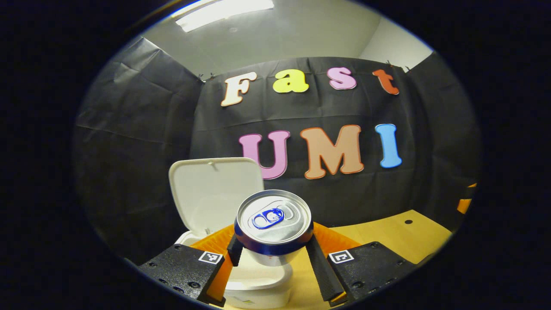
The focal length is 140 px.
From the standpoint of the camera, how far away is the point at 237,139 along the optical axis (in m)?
0.82

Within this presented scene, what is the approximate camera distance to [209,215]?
0.25m

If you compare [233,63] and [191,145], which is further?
[233,63]

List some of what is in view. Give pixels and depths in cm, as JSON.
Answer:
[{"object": "can", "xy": [273, 221], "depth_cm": 9.4}]

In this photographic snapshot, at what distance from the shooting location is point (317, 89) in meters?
0.72

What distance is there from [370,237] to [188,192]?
760 mm

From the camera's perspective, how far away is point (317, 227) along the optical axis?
115 millimetres

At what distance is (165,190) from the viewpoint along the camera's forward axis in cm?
56.5

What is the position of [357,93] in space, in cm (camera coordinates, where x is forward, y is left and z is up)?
(63.1, -49.9, 43.4)

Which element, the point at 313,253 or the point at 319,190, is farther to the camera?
the point at 319,190

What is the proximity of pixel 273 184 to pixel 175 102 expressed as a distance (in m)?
0.87

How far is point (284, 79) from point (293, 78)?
0.204ft

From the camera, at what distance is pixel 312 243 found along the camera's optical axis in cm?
9.2

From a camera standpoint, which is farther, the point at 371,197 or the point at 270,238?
the point at 371,197

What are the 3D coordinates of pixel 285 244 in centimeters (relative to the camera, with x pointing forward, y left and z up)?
(8.2, -0.8, -7.5)

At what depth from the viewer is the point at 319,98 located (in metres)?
0.71

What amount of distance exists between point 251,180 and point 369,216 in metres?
0.79

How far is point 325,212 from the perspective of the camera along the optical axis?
0.68 m
